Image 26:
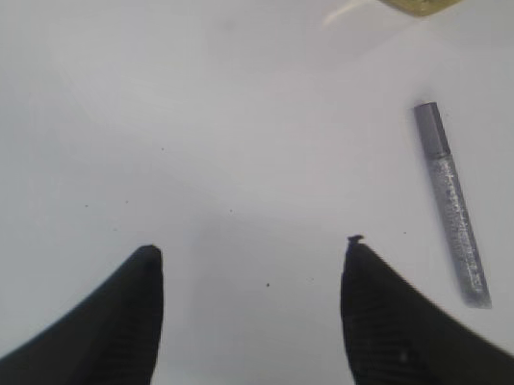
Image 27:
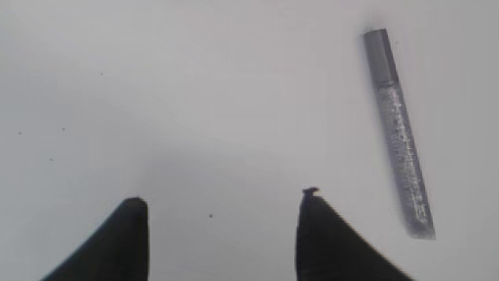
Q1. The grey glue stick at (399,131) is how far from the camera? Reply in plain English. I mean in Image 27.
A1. Relative to the camera, the grey glue stick at (399,131) sits at a depth of 281 mm.

